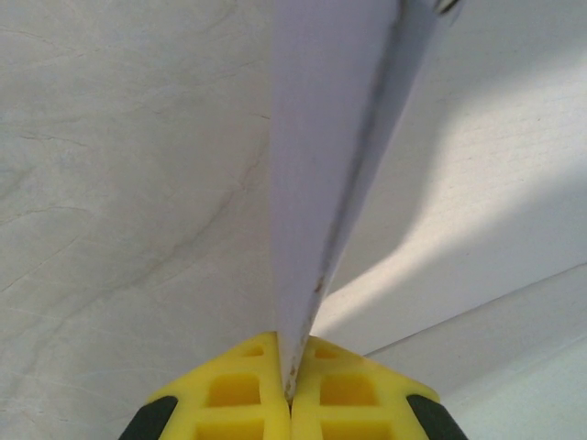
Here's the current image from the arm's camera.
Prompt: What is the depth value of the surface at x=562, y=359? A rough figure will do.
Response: 20 centimetres

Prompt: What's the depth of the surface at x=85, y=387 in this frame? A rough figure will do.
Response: 24 centimetres

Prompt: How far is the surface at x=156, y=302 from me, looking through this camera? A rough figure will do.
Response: 26 centimetres

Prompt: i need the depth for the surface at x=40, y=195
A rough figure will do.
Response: 27 centimetres

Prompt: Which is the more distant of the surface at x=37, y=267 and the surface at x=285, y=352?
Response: The surface at x=37, y=267

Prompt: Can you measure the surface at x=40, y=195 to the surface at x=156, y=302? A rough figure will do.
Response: 12 centimetres

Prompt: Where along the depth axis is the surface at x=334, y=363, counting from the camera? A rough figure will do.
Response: 7 centimetres

